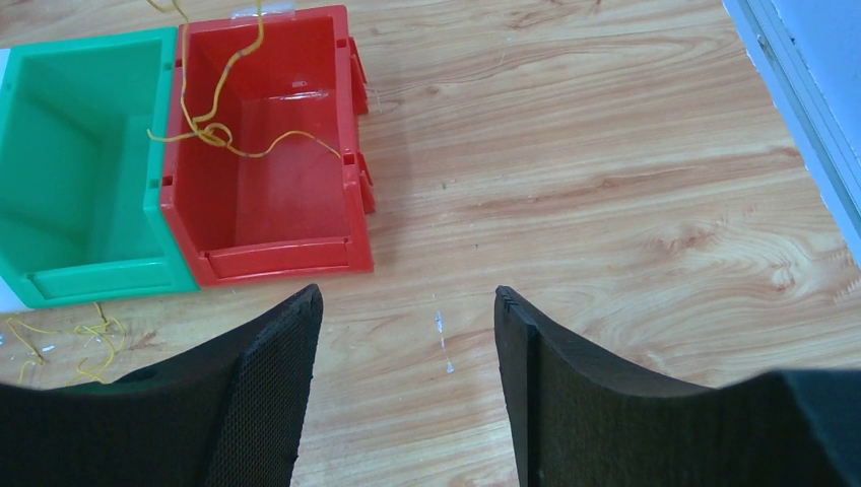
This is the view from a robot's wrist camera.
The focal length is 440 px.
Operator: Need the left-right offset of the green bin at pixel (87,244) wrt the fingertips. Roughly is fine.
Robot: The side-to-side move that centers the gripper on the green bin at pixel (87,244) is 261 millimeters to the left.
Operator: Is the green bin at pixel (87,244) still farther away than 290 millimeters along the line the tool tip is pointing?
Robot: No.
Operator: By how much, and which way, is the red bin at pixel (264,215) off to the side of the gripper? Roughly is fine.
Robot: To line the gripper up with the red bin at pixel (264,215), it needs to move 121 millimeters to the left.
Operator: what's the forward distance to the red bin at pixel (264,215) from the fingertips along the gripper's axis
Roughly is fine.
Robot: In the pointing direction, the distance still to close between the jaws and the red bin at pixel (264,215) is 153 millimeters.
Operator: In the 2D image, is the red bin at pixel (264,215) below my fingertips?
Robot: No.
